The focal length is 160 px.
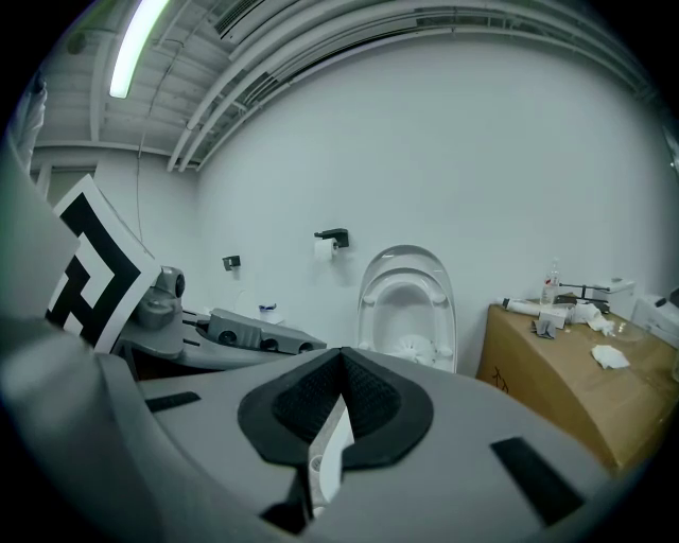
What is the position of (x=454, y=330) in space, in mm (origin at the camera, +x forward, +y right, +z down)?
(454, 379, 203)

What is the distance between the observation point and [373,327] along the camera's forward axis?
0.592 meters

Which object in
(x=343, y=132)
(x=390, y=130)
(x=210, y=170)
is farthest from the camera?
(x=210, y=170)

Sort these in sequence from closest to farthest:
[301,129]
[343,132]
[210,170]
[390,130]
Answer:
1. [390,130]
2. [343,132]
3. [301,129]
4. [210,170]

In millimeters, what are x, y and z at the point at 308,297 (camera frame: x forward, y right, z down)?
(1095, -233, 192)

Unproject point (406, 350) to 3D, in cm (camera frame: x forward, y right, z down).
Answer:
(55.7, 25.2, 31.2)

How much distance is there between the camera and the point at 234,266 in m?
1.468

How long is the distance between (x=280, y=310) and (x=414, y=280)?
3.504ft

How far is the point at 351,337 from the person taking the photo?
3.240 ft

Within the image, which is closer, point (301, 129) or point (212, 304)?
point (301, 129)

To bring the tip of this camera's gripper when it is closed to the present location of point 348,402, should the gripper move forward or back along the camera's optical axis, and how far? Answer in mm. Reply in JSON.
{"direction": "back", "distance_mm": 18}

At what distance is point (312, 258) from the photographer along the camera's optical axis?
1.042m

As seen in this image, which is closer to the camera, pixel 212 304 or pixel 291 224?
pixel 291 224

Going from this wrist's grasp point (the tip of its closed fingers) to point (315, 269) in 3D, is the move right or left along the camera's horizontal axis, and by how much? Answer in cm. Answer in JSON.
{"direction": "left", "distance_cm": 16.4}

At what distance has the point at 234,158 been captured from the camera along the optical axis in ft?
4.324

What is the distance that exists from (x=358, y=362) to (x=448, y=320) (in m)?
0.536

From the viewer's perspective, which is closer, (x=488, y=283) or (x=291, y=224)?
(x=488, y=283)

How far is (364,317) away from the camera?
0.604 m

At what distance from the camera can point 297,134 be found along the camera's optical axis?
977 millimetres

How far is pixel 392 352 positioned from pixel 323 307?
0.575 m

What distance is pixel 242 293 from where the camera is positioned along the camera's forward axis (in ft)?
3.188

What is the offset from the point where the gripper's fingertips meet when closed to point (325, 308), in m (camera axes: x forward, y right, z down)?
(0.937, -0.103, 0.201)

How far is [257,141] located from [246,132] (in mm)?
309

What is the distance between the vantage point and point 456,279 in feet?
2.280

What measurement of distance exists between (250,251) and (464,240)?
1.552m

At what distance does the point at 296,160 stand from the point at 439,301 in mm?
1231

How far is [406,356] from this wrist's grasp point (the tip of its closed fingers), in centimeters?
57.1
